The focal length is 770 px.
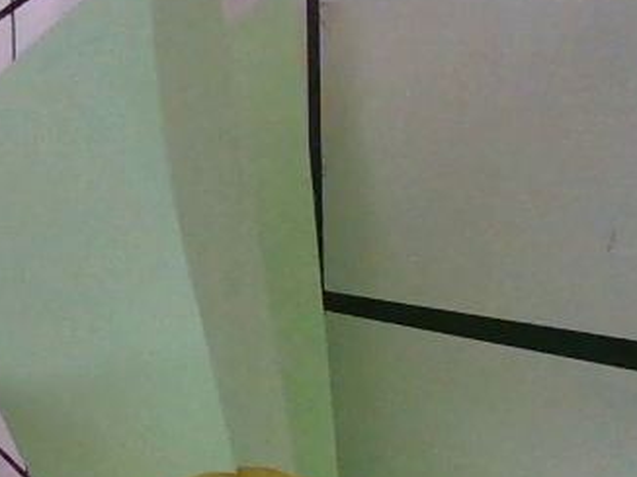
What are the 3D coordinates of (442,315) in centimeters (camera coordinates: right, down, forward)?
(2.0, 1.3, 13.3)

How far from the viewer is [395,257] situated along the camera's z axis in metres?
0.14

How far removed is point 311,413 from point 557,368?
0.182 feet

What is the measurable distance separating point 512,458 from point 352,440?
3.8 cm

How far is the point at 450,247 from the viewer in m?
0.13

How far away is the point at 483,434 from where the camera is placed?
127 millimetres

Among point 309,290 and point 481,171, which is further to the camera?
point 309,290

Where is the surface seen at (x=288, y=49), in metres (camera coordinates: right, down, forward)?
(-0.007, -0.039, 0.161)

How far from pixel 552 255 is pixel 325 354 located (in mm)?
55

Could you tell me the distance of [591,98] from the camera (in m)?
0.11

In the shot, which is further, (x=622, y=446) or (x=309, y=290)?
(x=309, y=290)

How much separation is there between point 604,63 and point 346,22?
0.176 feet

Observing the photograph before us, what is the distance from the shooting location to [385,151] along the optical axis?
14.1 centimetres

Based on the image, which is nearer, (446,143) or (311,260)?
(446,143)

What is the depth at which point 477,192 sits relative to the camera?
0.13 meters

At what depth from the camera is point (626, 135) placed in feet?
0.35

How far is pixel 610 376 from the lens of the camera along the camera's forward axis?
110 mm

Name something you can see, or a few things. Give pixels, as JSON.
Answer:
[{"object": "paper plane", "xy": [102, 280]}]
